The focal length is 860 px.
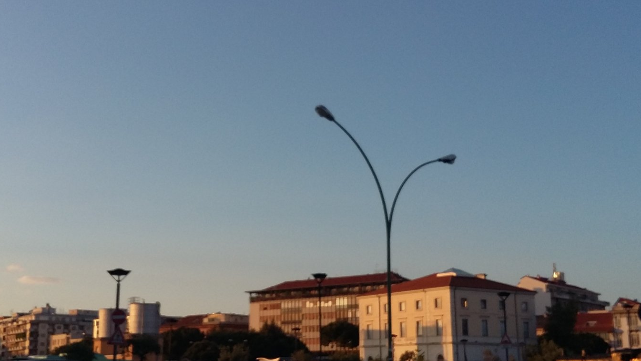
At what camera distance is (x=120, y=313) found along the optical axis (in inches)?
1017

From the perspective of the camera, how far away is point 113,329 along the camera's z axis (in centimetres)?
2545

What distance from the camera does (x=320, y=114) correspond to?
28.0 m

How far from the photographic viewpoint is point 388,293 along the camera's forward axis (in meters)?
30.2

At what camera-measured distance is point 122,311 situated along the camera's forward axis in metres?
26.1

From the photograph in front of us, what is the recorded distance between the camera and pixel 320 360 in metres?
63.1
